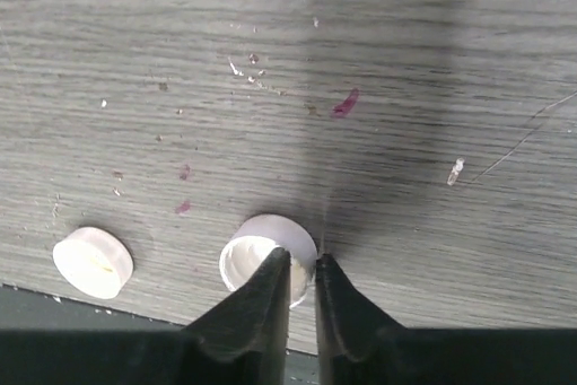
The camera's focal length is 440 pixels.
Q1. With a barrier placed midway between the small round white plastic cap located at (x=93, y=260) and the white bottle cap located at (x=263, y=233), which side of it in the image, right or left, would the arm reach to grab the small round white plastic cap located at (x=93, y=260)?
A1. Left

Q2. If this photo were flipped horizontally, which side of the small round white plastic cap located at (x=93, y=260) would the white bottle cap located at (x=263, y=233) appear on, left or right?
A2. Left

